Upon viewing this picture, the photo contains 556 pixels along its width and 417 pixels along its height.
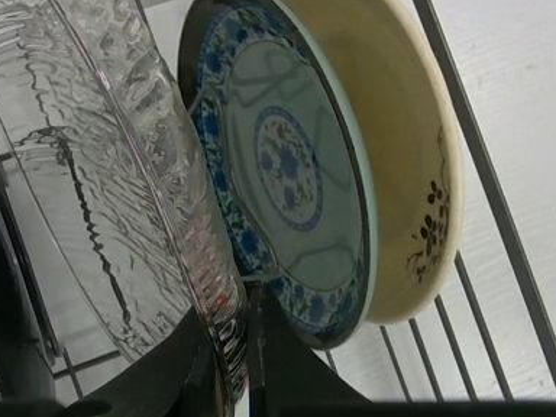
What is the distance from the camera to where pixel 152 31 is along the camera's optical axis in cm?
31.0

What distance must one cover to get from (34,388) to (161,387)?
0.125 metres

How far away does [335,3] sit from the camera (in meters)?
0.198

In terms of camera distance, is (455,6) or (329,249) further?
(455,6)

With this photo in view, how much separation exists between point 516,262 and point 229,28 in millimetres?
144

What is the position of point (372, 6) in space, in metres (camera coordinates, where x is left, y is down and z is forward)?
(-0.030, -0.064, 0.183)

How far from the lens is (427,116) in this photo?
0.574 feet

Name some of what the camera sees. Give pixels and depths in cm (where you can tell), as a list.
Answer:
- teal patterned plate (287, 161): 23.5 cm
- cream plate (410, 146): 18.5 cm
- rack (490, 204)
- clear glass plate (70, 118)

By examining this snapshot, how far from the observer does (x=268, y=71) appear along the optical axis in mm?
225

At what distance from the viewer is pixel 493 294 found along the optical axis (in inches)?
12.67

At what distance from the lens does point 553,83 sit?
1.093ft

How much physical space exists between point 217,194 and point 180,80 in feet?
0.201

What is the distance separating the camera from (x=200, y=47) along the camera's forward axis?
0.253 m

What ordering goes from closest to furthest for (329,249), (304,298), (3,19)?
(3,19)
(329,249)
(304,298)

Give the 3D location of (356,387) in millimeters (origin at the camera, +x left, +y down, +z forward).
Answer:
(-43, 97, 310)

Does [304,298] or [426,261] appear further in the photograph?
[304,298]

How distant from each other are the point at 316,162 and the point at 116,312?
3.53 inches

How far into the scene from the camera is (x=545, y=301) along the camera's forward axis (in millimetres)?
325
